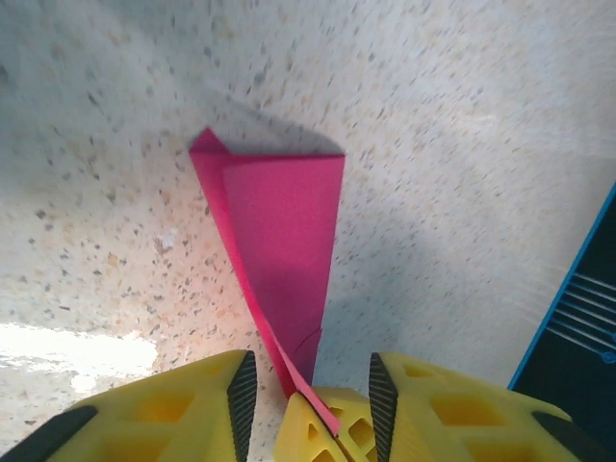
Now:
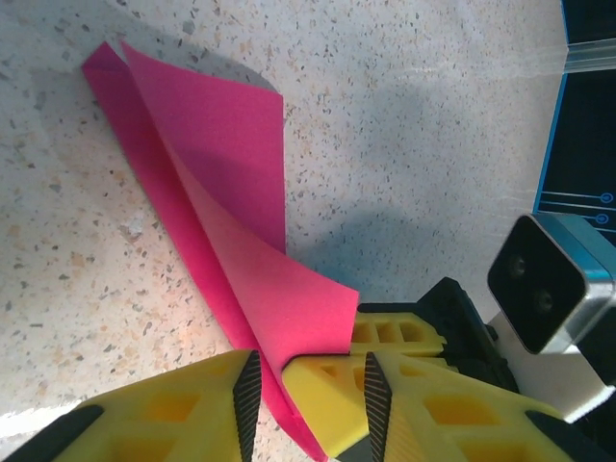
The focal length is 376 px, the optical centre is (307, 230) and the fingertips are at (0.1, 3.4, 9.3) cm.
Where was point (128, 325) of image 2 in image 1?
[139, 324]
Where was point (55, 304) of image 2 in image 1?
[84, 293]
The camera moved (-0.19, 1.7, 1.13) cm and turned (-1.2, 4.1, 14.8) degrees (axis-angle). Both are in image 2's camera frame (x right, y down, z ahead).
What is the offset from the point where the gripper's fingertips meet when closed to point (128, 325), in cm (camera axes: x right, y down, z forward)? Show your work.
In image 1: (139, 324)
Lens distortion: small
With the camera's turn undone = (139, 324) rotated by (1.2, -4.1, -14.8) degrees = (137, 363)
Disparity in y = 363 − 325 = 38 px
Pixels from centre = 363 − 230 = 133 px
Depth = (focal length × move down − pixels from centre × move ahead) / disparity = (376 × 1.7 − 133 × 1.13) / 38 = (639.2 − 150.29) / 38 = 488.91 / 38 = 12.9 cm
Right of the camera = (x − centre x) × depth / focal length = (128 − 307) × 12.9 / 376 = -6.1 cm
Down from the camera = (y − centre y) × depth / focal length = (325 − 230) × 12.9 / 376 = 3.3 cm
Offset = (right, down, depth) − fingertips = (-6.1, 3.3, 12.9) − (0.1, 3.4, 9.3) = (-6.2, -0.1, 3.6) cm
Would the fingertips close on that exact spot? no
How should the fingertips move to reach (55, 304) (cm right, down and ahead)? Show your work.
In image 1: (84, 293)
Lens distortion: small
With the camera's turn undone = (84, 293) rotated by (1.2, -4.1, -14.8) degrees = (71, 348)
Disparity in y = 348 − 304 = 44 px
Pixels from centre = 348 − 230 = 118 px
Depth = (focal length × move down − pixels from centre × move ahead) / disparity = (376 × 1.7 − 118 × 1.13) / 44 = (639.2 − 133.34) / 44 = 505.86 / 44 = 11.5 cm
Right of the camera = (x − centre x) × depth / focal length = (55 − 307) × 11.5 / 376 = -7.7 cm
Down from the camera = (y − centre y) × depth / focal length = (304 − 230) × 11.5 / 376 = 2.3 cm
Offset = (right, down, depth) − fingertips = (-7.7, 2.3, 11.5) − (0.1, 3.4, 9.3) = (-7.8, -1.1, 2.2) cm
Would the fingertips close on that exact spot? no
